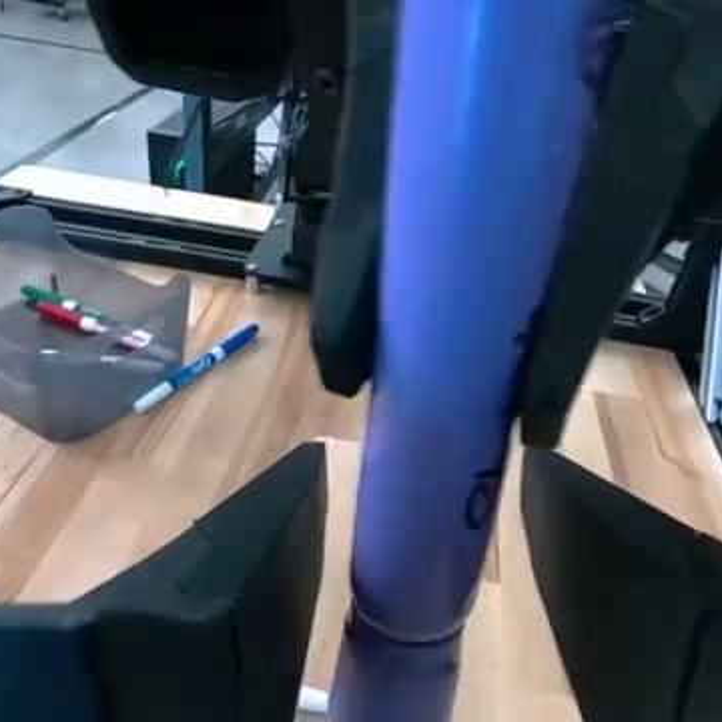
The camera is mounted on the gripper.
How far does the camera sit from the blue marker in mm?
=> around 510 millimeters
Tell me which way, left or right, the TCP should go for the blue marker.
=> left
